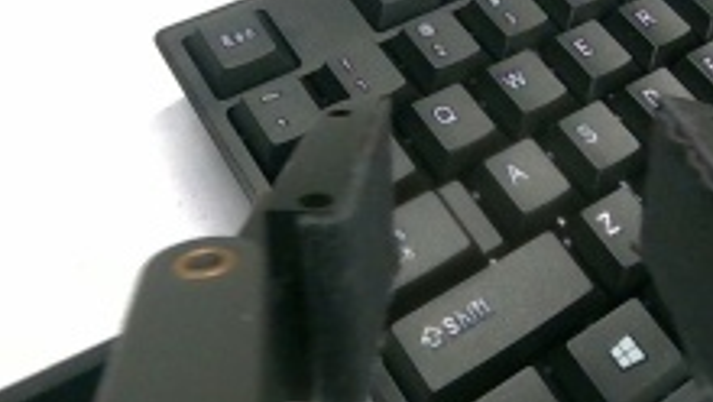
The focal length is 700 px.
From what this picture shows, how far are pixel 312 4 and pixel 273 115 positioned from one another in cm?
3.5

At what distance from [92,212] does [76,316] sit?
0.023m

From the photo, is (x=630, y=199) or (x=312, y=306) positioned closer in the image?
(x=312, y=306)

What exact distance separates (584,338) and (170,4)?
135 mm

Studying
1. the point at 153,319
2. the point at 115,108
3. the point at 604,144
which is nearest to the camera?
the point at 153,319

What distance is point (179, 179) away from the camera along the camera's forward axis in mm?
161

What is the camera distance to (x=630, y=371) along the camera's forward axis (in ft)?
0.378

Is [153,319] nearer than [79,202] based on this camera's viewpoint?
Yes

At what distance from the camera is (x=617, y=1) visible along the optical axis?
0.539ft

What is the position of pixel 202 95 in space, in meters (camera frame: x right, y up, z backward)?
(-0.031, 0.022, -0.153)

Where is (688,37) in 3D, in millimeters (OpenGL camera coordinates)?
(78, 39, -155)

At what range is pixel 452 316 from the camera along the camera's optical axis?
0.398ft

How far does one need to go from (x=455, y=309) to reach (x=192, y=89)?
7.3cm

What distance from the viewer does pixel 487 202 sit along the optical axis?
5.36 inches

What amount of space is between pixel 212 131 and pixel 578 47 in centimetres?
8.1

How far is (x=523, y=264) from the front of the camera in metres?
0.126

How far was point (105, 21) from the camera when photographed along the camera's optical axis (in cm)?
18.7

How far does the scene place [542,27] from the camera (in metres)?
0.156

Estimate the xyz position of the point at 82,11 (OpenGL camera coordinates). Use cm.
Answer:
(-6.7, 4.7, -18.9)

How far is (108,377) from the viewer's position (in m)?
0.066

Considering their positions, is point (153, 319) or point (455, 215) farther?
point (455, 215)

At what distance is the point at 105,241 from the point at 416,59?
0.075 metres

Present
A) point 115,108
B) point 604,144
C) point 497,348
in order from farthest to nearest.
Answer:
point 115,108
point 604,144
point 497,348
